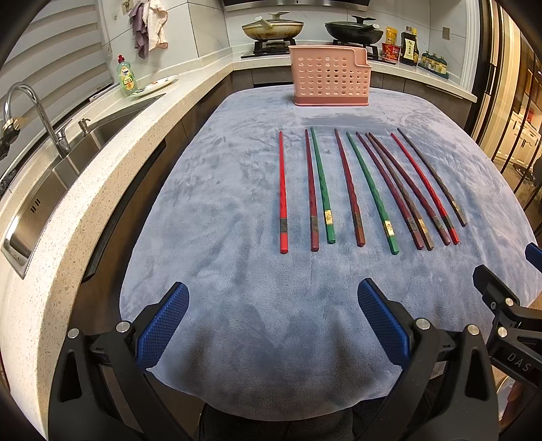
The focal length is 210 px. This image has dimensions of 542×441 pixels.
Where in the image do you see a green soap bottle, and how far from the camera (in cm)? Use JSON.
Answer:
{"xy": [125, 76], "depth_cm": 59.1}

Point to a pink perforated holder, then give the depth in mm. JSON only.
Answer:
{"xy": [330, 78], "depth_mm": 364}

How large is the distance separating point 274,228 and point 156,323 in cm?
16.2

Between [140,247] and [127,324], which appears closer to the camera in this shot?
[127,324]

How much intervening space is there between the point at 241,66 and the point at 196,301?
2.947 ft

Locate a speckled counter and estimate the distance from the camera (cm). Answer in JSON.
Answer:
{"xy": [112, 163], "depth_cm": 23.3}

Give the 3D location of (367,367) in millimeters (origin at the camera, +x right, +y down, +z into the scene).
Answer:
(77, 118, 123)

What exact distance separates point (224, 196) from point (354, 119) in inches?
11.98

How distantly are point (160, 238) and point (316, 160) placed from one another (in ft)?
0.77

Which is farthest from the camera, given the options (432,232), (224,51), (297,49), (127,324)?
(224,51)

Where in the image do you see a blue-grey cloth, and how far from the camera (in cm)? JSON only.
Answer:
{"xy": [220, 210], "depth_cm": 24.5}

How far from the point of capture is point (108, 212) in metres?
0.22

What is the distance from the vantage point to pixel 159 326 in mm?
74

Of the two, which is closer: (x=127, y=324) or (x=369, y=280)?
(x=127, y=324)

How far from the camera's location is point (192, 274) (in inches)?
7.70

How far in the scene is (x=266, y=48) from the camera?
2.692 ft

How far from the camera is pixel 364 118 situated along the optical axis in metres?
0.37

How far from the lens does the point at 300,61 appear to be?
34.1 centimetres

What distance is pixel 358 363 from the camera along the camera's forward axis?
5.00 inches

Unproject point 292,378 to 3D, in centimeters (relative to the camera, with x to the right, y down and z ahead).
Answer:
(1.6, 12.3, 12.8)

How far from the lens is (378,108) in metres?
0.41

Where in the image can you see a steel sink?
[44, 190]
